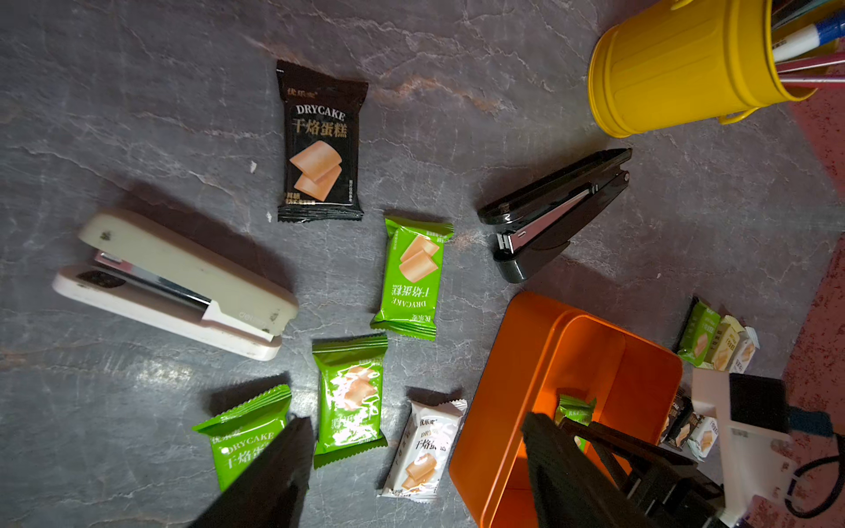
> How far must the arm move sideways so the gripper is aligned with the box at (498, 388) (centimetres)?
To line the gripper up with the box at (498, 388), it needs to move 6.6 centimetres right.
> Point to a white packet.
(421, 452)
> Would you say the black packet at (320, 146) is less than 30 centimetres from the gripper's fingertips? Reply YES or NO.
YES
